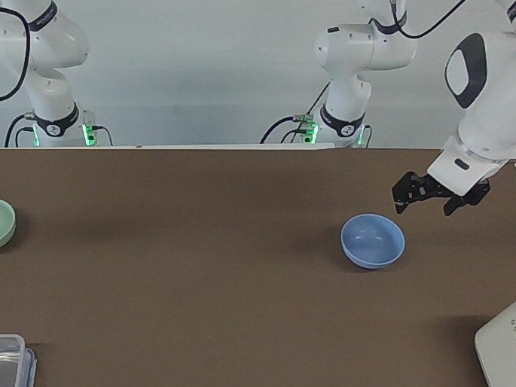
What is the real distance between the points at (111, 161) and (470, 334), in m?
0.922
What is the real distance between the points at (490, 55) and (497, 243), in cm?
60.9
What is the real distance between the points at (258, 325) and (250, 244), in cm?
20.5
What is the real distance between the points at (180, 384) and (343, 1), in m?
1.373
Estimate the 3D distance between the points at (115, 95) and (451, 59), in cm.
139.6
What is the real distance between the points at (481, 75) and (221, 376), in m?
0.652
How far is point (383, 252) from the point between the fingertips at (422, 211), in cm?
19.0
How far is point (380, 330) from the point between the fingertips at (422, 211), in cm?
25.7
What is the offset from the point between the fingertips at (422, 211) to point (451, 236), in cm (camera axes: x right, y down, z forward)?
17.2, 4.8, 21.6
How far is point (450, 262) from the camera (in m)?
1.048
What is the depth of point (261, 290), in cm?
100.1
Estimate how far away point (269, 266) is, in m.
1.040
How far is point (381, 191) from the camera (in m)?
1.166
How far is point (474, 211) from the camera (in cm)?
113.9
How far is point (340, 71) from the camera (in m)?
1.160
